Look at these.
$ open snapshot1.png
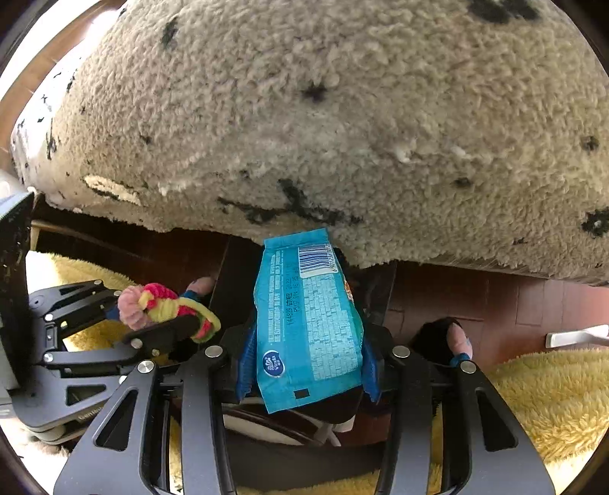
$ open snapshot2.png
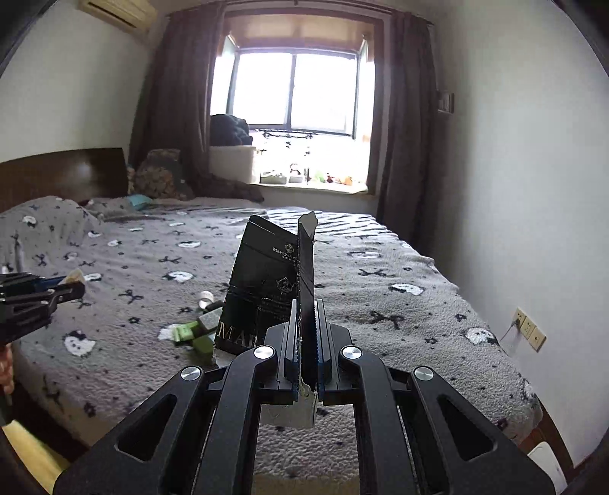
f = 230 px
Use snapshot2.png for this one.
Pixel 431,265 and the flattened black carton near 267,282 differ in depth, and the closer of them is the flattened black carton near 267,282.
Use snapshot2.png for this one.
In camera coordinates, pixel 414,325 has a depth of 44.0 centimetres.
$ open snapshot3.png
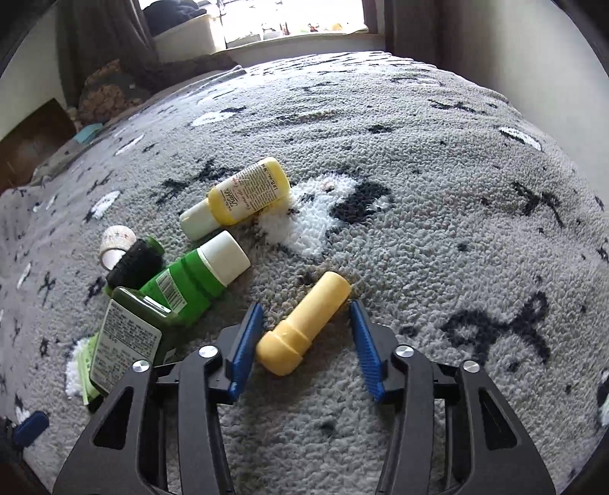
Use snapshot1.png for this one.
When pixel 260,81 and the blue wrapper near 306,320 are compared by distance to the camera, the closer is pixel 260,81.
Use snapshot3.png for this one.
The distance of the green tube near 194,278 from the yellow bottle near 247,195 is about 6.3 centimetres.
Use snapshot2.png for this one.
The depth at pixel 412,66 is 127.9 centimetres.
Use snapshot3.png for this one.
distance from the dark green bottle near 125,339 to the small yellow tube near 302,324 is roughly 8.7 centimetres
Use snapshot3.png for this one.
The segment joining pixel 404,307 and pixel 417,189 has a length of 9.5 centimetres.
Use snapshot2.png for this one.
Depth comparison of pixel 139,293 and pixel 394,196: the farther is pixel 394,196.
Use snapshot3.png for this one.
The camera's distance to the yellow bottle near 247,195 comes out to 14.8 centimetres.
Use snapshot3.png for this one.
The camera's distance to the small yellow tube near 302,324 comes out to 10.0 centimetres.
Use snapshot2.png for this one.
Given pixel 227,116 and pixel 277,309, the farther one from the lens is pixel 227,116.
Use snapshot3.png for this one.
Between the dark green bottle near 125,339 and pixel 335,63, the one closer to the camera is the dark green bottle near 125,339.
